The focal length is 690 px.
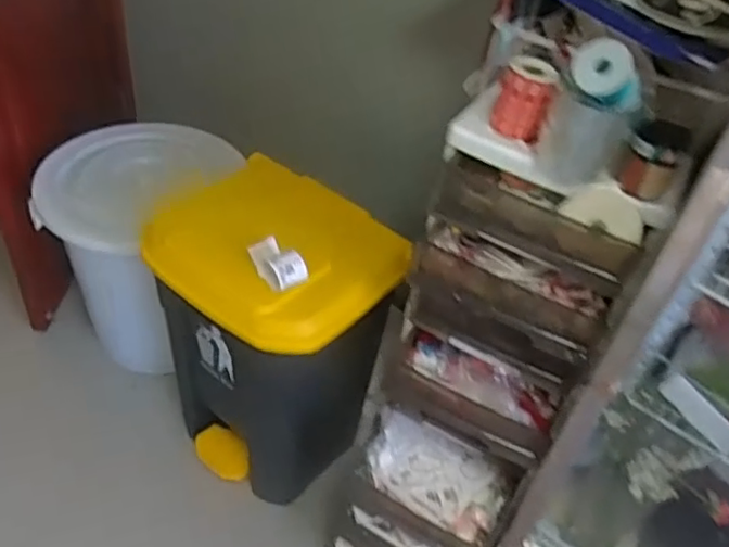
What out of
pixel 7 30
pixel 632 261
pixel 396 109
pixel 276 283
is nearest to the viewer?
pixel 632 261

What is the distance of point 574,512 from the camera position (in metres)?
1.279

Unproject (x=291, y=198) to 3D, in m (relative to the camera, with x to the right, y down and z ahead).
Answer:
(-0.145, -0.150, 1.361)

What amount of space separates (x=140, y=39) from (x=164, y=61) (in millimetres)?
103

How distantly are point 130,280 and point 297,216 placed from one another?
59.7 centimetres

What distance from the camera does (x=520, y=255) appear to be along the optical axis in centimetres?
100.8

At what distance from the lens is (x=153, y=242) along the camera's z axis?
4.226 ft

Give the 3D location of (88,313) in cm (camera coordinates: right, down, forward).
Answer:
(-74.4, 10.7, 184.9)

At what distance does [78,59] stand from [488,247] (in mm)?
1495

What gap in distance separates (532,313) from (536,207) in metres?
0.162

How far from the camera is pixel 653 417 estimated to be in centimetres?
100.1

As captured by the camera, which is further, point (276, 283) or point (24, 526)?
point (24, 526)

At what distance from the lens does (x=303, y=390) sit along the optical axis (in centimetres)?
146.3

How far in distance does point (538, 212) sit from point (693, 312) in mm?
286

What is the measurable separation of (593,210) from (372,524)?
0.781 m

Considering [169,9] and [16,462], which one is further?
[169,9]

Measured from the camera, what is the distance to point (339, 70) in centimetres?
218.5

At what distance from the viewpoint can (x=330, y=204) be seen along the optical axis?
1.372 meters

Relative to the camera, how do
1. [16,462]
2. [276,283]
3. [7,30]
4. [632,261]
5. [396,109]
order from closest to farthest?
[632,261], [276,283], [7,30], [16,462], [396,109]

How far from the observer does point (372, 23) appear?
2064mm

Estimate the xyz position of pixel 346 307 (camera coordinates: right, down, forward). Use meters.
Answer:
(-0.031, 0.060, 1.200)

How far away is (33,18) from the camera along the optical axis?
5.357 feet
